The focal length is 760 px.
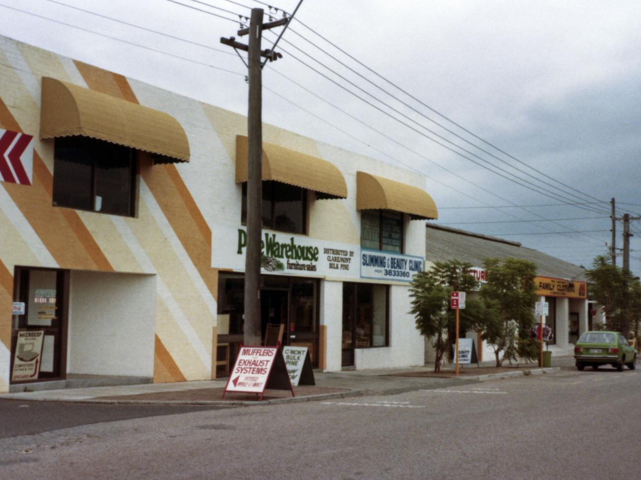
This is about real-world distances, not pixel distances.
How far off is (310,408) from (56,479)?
7091 mm

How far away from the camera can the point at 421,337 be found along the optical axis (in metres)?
28.8

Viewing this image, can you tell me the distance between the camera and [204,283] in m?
19.3

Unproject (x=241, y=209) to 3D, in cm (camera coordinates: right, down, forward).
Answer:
(-215, -82, 2074)

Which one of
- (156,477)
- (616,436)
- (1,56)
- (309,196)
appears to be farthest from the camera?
(309,196)

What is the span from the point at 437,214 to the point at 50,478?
21992 mm

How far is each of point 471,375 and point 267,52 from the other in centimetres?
1231

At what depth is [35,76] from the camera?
15.5 m

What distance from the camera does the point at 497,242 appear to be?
51.6 metres

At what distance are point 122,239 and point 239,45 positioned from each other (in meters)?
5.06

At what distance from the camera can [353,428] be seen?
10.9m

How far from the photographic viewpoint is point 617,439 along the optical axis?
33.7 ft

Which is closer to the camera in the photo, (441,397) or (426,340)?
(441,397)

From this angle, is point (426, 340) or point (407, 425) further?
point (426, 340)

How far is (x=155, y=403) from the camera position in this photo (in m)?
13.8

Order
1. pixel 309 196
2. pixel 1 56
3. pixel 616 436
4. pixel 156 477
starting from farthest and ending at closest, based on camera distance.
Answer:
pixel 309 196
pixel 1 56
pixel 616 436
pixel 156 477

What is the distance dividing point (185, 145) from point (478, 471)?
11.6m

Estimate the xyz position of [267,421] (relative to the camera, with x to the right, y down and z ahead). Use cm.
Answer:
(-81, 280, 1167)

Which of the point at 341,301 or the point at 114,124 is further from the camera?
the point at 341,301

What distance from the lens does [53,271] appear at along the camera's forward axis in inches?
639

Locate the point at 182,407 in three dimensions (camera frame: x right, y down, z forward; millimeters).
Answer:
(-2456, 2996, 13449)

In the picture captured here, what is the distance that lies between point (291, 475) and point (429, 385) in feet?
44.0

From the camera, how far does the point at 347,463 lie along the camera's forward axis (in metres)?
8.06
